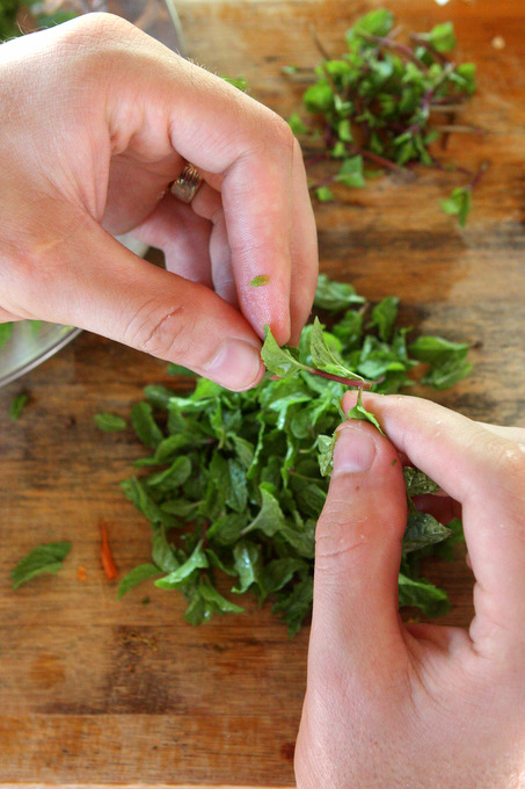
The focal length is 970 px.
Operator: I'm about to grab the pile of chopped mint at (275, 463). How wide is it in inches?
Robot: 4.9 inches
Operator: Could you estimate how far the small green leaf scrap at (39, 562) is from the camera in inches?
Robot: 13.8 inches
Operator: How long do you think the small green leaf scrap at (39, 562) is in inches?
Robot: 1.0 inches
